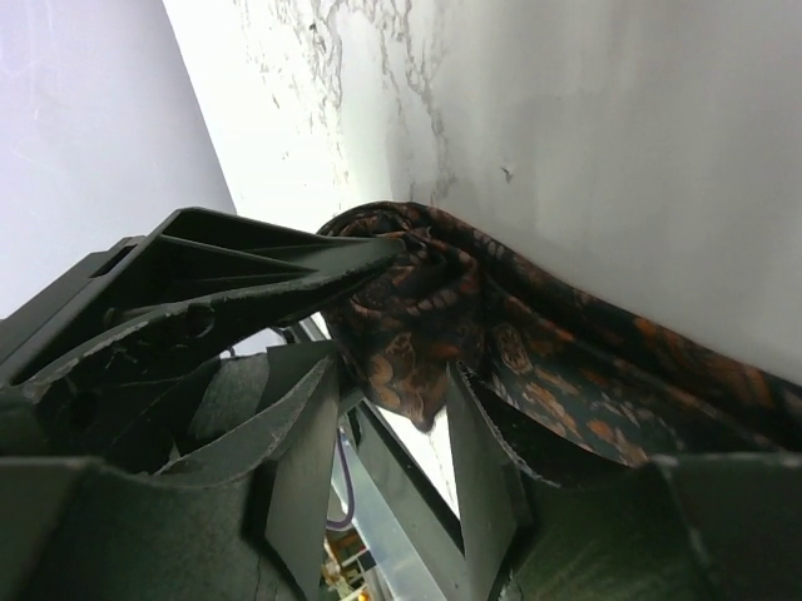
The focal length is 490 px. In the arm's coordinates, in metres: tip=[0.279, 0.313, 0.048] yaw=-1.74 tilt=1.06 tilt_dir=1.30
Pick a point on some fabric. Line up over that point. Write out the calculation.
Fabric: at (608, 378)
Where the gripper would land: (458, 339)
Offset right in the image ~ 0.045 m
Offset up in the image ~ 0.024 m (as if seen from straight overhead; perspective puts the point's pixel below the landing spot)
Image right, in the arm's axes = (cos(yaw), sin(yaw)) = (cos(-1.74), sin(-1.74)) = (-0.168, -0.986)
Image up, in the arm's axes = (-sin(yaw), cos(yaw)) = (0.986, -0.168)
Move = offset right * image right + offset up * image up = 0.045 * (-0.168, -0.986) + 0.024 * (0.986, -0.168) = (0.016, -0.048) m
Target = tip + move = (0.279, 0.313) + (0.016, -0.048) = (0.295, 0.265) m
Length of the move = sqrt(0.016**2 + (-0.048)**2) = 0.051 m
Lined up to begin with (within 0.02 m)? 0.051 >= 0.02, so no
